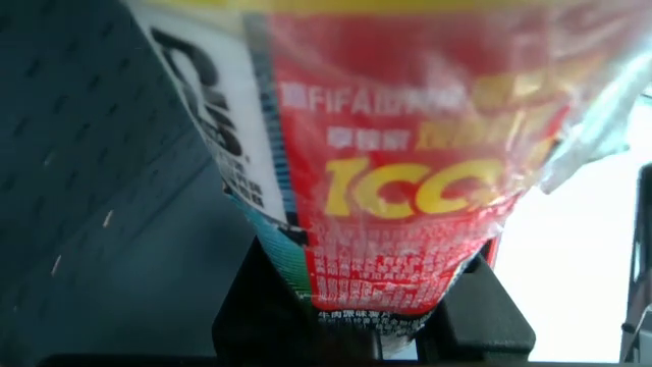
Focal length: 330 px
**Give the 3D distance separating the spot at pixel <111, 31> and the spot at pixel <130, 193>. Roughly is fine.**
13 cm

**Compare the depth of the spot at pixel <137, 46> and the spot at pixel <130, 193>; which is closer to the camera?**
the spot at pixel <137, 46>

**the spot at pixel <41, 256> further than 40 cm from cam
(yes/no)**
no

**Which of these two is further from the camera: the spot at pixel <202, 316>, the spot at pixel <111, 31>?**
the spot at pixel <202, 316>

